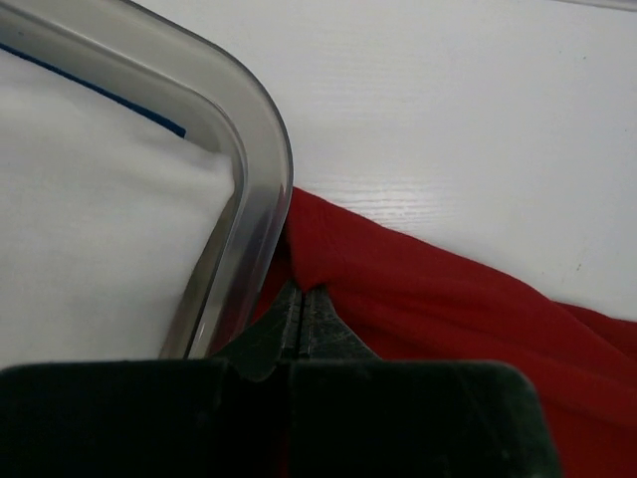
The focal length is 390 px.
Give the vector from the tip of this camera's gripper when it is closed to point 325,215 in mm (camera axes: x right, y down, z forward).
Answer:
(8, -31, 47)

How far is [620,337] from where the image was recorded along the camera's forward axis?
0.28 metres

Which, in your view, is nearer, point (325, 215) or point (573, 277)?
point (325, 215)

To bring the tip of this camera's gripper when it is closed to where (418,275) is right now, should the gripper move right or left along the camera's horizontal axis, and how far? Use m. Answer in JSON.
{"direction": "right", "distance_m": 0.057}

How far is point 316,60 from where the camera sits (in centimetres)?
21.6

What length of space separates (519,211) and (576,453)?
0.16 meters

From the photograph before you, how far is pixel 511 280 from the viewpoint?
0.24 meters

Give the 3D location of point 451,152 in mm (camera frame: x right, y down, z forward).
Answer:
(83, -59, 249)

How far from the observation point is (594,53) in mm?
282

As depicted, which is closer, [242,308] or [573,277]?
[242,308]

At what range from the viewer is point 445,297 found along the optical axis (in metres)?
0.21

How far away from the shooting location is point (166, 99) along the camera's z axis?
0.425ft

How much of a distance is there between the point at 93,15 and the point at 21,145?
45mm

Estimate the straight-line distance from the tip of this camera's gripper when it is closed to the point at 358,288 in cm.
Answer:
4.5

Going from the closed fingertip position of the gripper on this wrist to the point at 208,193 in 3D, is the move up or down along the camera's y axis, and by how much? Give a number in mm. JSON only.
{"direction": "up", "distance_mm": 33}

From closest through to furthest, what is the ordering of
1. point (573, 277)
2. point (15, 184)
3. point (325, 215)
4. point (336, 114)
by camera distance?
1. point (15, 184)
2. point (325, 215)
3. point (336, 114)
4. point (573, 277)

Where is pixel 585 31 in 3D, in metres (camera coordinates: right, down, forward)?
(0.191, -0.154, 0.278)

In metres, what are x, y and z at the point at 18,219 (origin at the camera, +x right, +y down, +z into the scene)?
(-0.089, -0.007, 0.113)

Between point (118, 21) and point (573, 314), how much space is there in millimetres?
325

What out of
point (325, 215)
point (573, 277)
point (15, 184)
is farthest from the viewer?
point (573, 277)

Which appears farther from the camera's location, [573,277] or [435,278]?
[573,277]

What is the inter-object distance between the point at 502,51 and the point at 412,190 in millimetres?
115

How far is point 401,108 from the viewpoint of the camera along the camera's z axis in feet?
0.77

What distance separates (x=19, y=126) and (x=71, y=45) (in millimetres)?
30

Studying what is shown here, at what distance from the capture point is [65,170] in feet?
0.38

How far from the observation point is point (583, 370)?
0.24m

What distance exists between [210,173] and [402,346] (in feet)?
0.43
